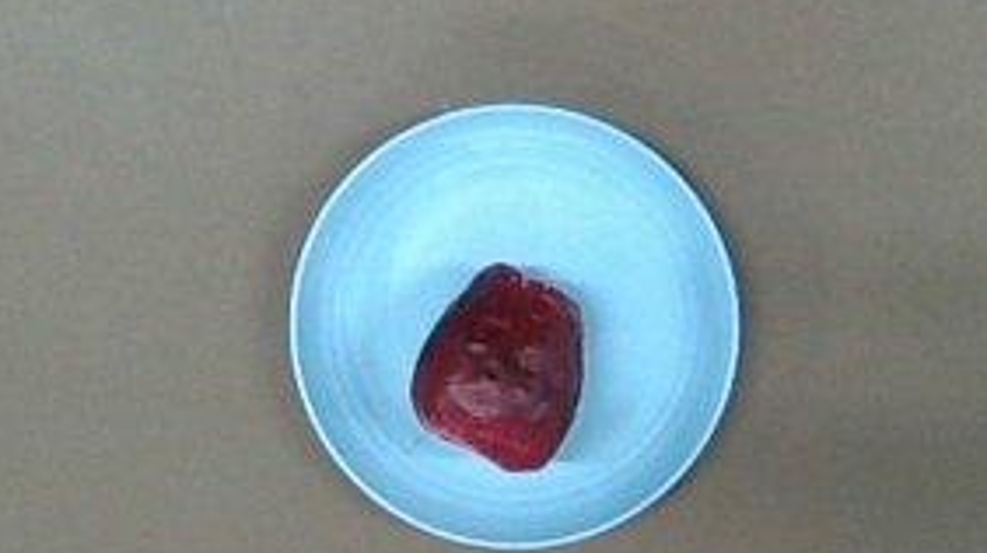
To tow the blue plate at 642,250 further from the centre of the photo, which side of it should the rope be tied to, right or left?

right

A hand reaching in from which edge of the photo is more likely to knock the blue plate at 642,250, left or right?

right

